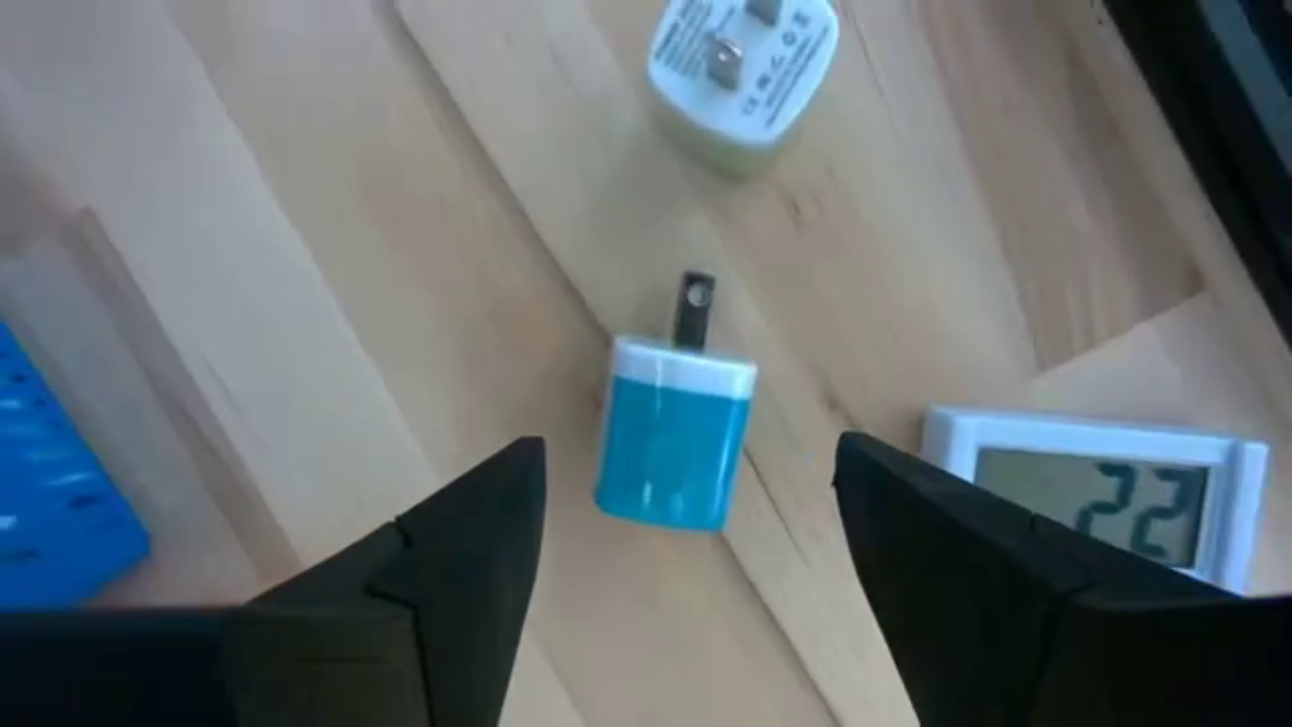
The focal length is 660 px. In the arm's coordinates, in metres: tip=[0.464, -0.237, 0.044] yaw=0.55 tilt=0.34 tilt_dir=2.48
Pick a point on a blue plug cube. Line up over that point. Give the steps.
Blue plug cube: at (677, 429)
Where the gripper would land: (709, 447)
Gap right in the picture: about -0.007 m
Gap up in the picture: about 0.004 m
Picture right, in the arm's axes = (cos(yaw), sin(yaw)) = (cos(0.55), sin(0.55)) = (0.853, 0.523)
Picture up, in the arm's axes = (-sin(yaw), cos(yaw)) = (-0.523, 0.853)
Move = gap right * picture right + gap up * picture up = -0.007 * (0.853, 0.523) + 0.004 * (-0.523, 0.853) = (-0.008, 0.000) m
Goal = tip + move = (0.464, -0.237) + (-0.008, 0.000) = (0.456, -0.237) m
Length of the move = sqrt((-0.008)^2 + 0.000^2) = 0.008 m
Lined up before moving (within 0.02 m)? 0.008 < 0.02, so yes
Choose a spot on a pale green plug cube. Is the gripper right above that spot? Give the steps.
Pale green plug cube: at (745, 73)
Where the gripper would land: (709, 447)
Gap right in the picture: about 0.005 m
Gap up in the picture: about 0.068 m
Picture right, in the arm's axes = (cos(yaw), sin(yaw)) = (cos(0.55), sin(0.55)) = (0.853, 0.523)
Picture up, in the arm's axes = (-sin(yaw), cos(yaw)) = (-0.523, 0.853)
Move = gap right * picture right + gap up * picture up = 0.005 * (0.853, 0.523) + 0.068 * (-0.523, 0.853) = (-0.031, 0.061) m
Goal = tip + move = (0.464, -0.237) + (-0.031, 0.061) = (0.433, -0.176) m
Length of the move = sqrt((-0.031)^2 + 0.061^2) = 0.068 m
Lined up (within 0.02 m)? 0.068 >= 0.02, so no
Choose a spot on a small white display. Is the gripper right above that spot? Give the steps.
Small white display: at (1103, 495)
Where the gripper would land: (709, 447)
Gap right in the picture: about 0.083 m
Gap up in the picture: about -0.011 m
Picture right, in the arm's axes = (cos(yaw), sin(yaw)) = (cos(0.55), sin(0.55)) = (0.853, 0.523)
Picture up, in the arm's axes = (-sin(yaw), cos(yaw)) = (-0.523, 0.853)
Move = gap right * picture right + gap up * picture up = 0.083 * (0.853, 0.523) + (-0.011) * (-0.523, 0.853) = (0.077, 0.034) m
Goal = tip + move = (0.464, -0.237) + (0.077, 0.034) = (0.541, -0.203) m
Length of the move = sqrt(0.077^2 + 0.034^2) = 0.084 m
Lined up (within 0.02 m)? 0.084 >= 0.02, so no
